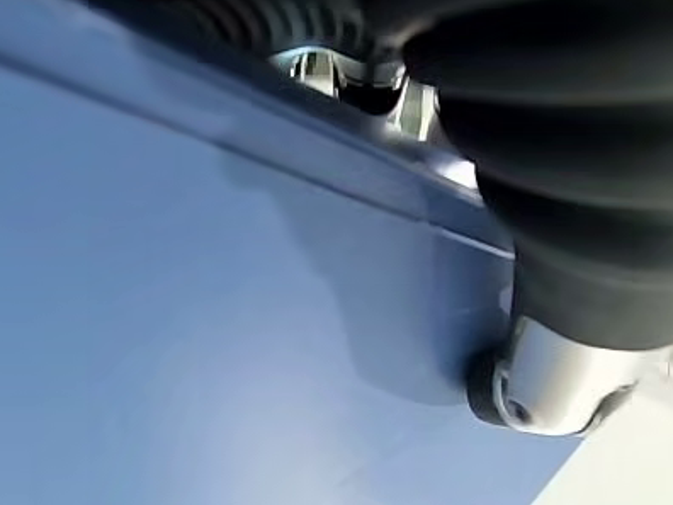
**How far does the point at 587,53 lie from the point of view of this shot?
(A) 3.7 inches
(B) 1.9 inches**
(B)

**Compute the depth of the point at 320,448 in camera coordinates.
(A) 2.0 inches
(B) 3.9 inches**
(B)

**Give the 3D distance separating the point at 118,121 and the point at 192,160.**
0.4 inches

**For this image, determine the depth of the point at 0,349.
(A) 3.9 inches
(B) 5.9 inches
(C) 2.5 inches**
(C)

**What is the distance between the point at 320,448 and the point at 138,293, measured point to point?
(A) 7.7 inches
(B) 3.1 inches
(C) 2.0 inches
(D) 4.9 inches**
(C)

**I want to know how far the point at 495,209 is from the point at 0,349.
(A) 5.3 inches
(B) 11.3 inches
(C) 23.7 inches
(D) 2.5 inches**
(D)

**If I'm looking through this camera, how far away is the point at 138,293?
(A) 4.1 inches
(B) 2.8 inches**
(B)

**Depth estimate for the point at 192,160, please.
(A) 2.7 inches
(B) 1.5 inches
(C) 0.8 inches
(D) 4.8 inches**
(A)

